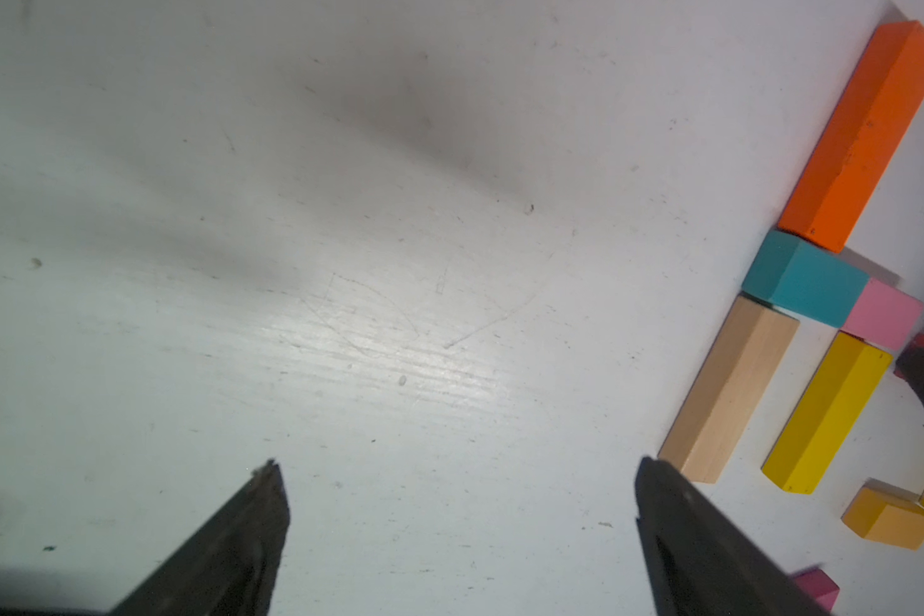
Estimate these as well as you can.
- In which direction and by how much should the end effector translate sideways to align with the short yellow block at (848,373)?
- Right 20.3 cm.
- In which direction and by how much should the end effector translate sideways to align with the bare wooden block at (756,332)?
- Right 12.9 cm.
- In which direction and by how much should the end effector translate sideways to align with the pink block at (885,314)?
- Right 21.5 cm.
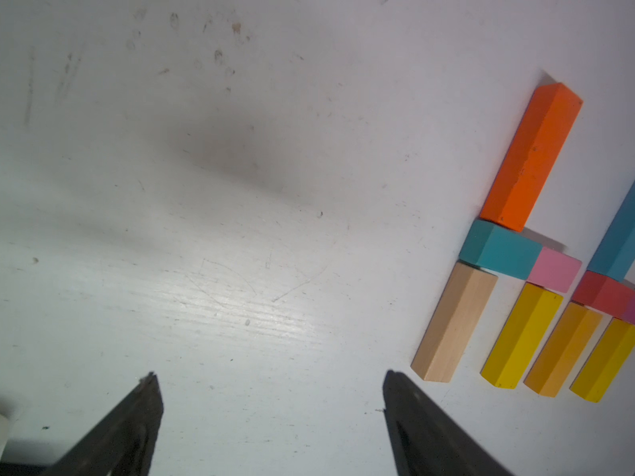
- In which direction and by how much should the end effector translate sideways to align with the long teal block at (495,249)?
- Right 15.2 cm.
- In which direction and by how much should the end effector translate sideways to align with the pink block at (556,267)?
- Right 22.4 cm.
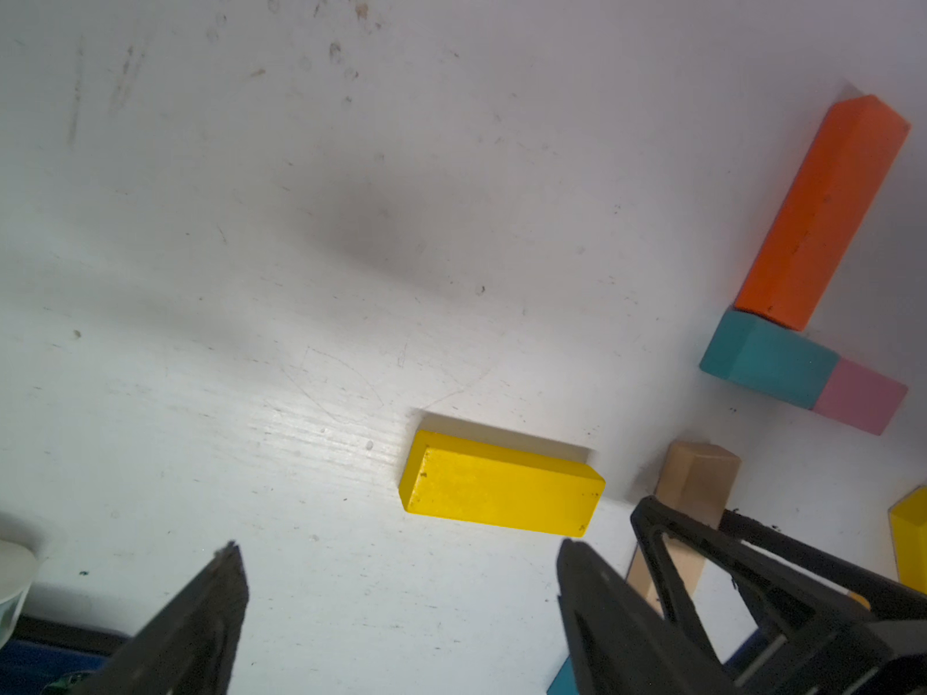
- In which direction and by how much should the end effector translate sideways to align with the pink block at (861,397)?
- Right 23.2 cm.
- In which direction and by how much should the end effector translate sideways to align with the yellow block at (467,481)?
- Right 2.4 cm.
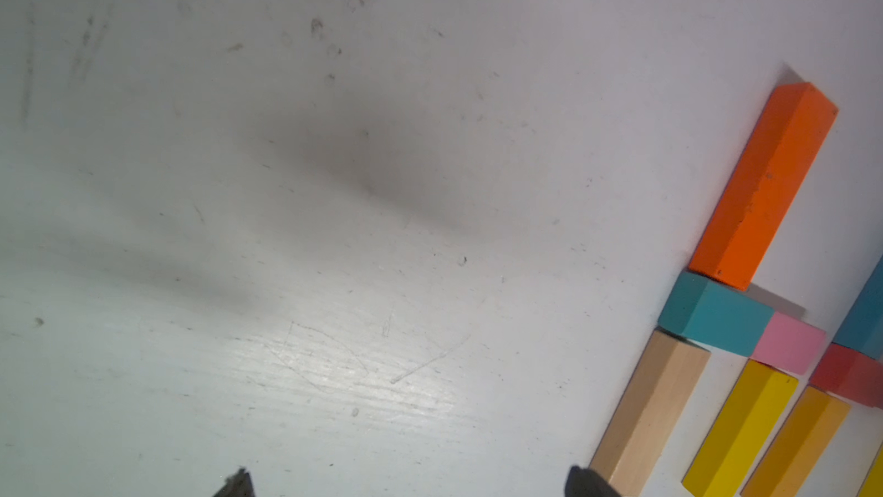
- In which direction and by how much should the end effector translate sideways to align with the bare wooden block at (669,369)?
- Right 12.8 cm.
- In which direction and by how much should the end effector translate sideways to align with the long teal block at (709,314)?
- Right 14.5 cm.
